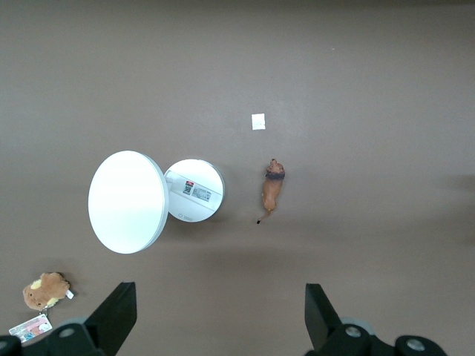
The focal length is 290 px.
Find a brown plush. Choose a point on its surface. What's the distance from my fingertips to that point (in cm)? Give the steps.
Where the fingertips would meet: pixel (221, 289), depth ≈ 16.4 cm
Brown plush: pixel (41, 294), depth ≈ 54.6 cm
Ahead = object depth - fingertip depth = 54.6 - 16.4 = 38.2 cm
Right of the fingertips ≈ -36.9 cm
Down from the fingertips ≈ 15.6 cm
Total distance = sqrt(ahead^2 + right^2 + down^2) = sqrt(38.2^2 + (-36.9)^2 + 15.6^2) = 55.4 cm
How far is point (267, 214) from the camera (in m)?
0.559
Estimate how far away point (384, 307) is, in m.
0.563
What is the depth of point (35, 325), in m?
0.585
